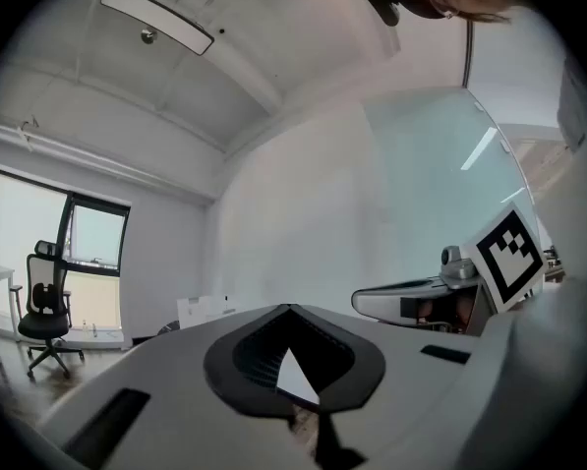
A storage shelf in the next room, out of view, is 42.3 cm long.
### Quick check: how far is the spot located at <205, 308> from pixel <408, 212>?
Approximately 139.9 centimeters.

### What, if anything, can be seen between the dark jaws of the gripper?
A white, pointed shape can be seen between the jaws, but it isn't clear whether they are gripping it.

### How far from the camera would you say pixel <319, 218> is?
Approximately 101.7 centimeters.

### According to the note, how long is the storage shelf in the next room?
The storage shelf is 42.3 cm long.

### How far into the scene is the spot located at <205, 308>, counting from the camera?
Approximately 86.0 centimeters.

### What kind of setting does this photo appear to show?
It appears to be an indoor office-like room with white walls.

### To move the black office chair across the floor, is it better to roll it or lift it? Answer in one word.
Roll

